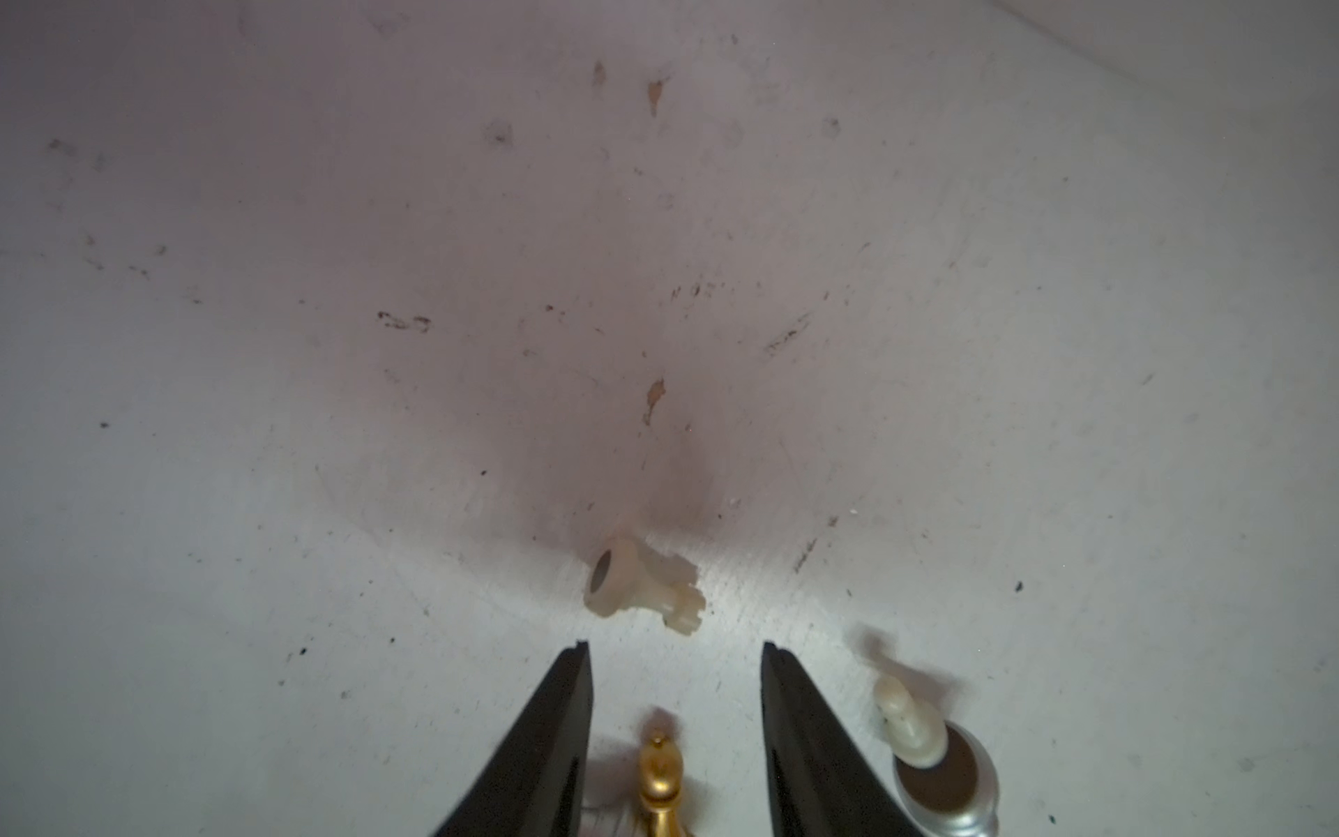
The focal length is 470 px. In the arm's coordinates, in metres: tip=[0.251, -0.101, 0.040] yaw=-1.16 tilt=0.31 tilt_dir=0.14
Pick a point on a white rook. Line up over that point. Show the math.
White rook: at (640, 586)
Spot straight below the gripper: (663, 608)
Offset right in the picture: about -0.006 m
Offset up in the picture: about 0.007 m
Picture right, in the arm's axes = (cos(yaw), sin(yaw)) = (cos(-1.16), sin(-1.16)) = (0.399, -0.917)
Picture up, in the arm's axes = (-sin(yaw), cos(yaw)) = (0.917, 0.399)
Move = offset right * picture right + offset up * picture up = -0.006 * (0.399, -0.917) + 0.007 * (0.917, 0.399) = (0.004, 0.008) m
New position = tip + move = (0.251, -0.101) + (0.004, 0.008) = (0.255, -0.093) m
Distance to move = sqrt(0.004^2 + 0.008^2) = 0.009 m
Lined up before the move (within 0.02 m)? 0.009 < 0.02, so yes
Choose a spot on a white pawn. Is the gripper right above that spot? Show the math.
White pawn: at (906, 723)
Spot straight below the gripper: (663, 608)
Offset right in the picture: about 0.064 m
Offset up in the picture: about -0.032 m
Picture right, in the arm's axes = (cos(yaw), sin(yaw)) = (cos(-1.16), sin(-1.16)) = (0.399, -0.917)
Picture up, in the arm's axes = (-sin(yaw), cos(yaw)) = (0.917, 0.399)
Move = offset right * picture right + offset up * picture up = 0.064 * (0.399, -0.917) + (-0.032) * (0.917, 0.399) = (-0.004, -0.071) m
New position = tip + move = (0.251, -0.101) + (-0.004, -0.071) = (0.247, -0.172) m
Distance to move = sqrt((-0.004)^2 + (-0.071)^2) = 0.071 m
Lined up (within 0.02 m)? 0.071 >= 0.02, so no
